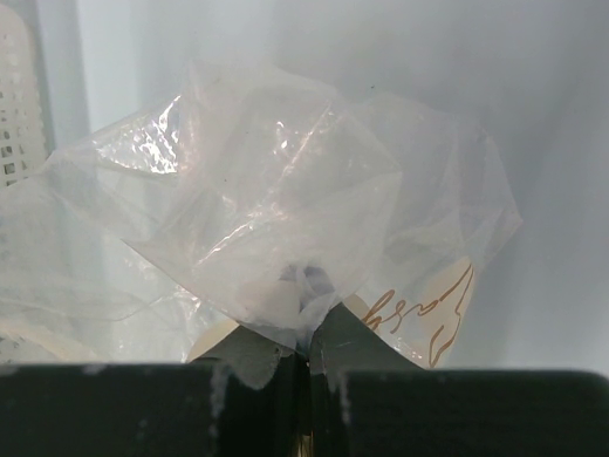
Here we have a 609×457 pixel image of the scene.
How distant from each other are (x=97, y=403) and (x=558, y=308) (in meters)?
0.18

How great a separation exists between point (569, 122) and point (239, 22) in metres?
0.16

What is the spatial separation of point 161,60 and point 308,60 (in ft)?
0.32

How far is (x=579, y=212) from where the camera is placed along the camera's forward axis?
168 mm

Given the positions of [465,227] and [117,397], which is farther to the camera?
[465,227]

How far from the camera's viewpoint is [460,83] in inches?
7.18

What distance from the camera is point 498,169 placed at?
178 mm

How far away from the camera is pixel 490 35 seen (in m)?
0.17

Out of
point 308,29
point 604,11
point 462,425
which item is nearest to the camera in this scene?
point 462,425

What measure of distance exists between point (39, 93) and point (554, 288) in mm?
325

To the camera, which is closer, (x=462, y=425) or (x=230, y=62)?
(x=462, y=425)

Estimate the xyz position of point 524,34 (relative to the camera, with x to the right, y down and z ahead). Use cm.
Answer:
(7.9, -7.0, 16.9)

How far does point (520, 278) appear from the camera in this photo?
18.2 centimetres

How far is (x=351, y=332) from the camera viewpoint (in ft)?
0.30

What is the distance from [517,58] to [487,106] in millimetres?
19

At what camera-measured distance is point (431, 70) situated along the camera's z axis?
18.7cm

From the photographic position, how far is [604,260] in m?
0.17

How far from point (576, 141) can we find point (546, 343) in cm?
7.9

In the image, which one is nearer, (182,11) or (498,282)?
(498,282)

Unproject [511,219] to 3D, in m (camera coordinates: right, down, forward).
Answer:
(0.079, -0.003, 0.177)

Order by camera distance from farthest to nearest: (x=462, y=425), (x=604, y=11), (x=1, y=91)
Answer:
(x=1, y=91)
(x=604, y=11)
(x=462, y=425)

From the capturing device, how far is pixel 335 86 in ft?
0.68

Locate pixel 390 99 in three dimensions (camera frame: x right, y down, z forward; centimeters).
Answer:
(3.6, -5.4, 19.7)
